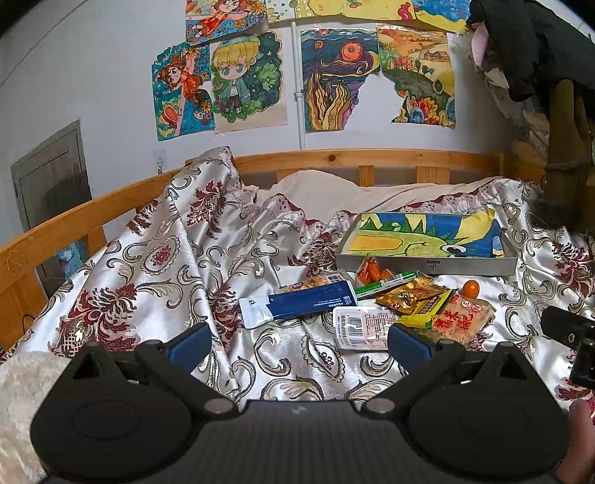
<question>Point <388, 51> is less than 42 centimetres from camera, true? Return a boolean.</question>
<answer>False</answer>
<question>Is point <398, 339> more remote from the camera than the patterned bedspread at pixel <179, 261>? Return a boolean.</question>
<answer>False</answer>
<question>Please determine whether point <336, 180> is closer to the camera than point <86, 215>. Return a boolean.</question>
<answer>False</answer>
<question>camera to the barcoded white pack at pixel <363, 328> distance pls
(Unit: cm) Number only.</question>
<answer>36.0</answer>
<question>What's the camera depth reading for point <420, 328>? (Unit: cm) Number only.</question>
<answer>32.8</answer>
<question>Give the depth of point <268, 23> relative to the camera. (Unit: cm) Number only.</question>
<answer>66.7</answer>
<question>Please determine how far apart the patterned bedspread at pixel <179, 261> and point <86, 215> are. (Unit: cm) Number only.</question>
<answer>22.9</answer>
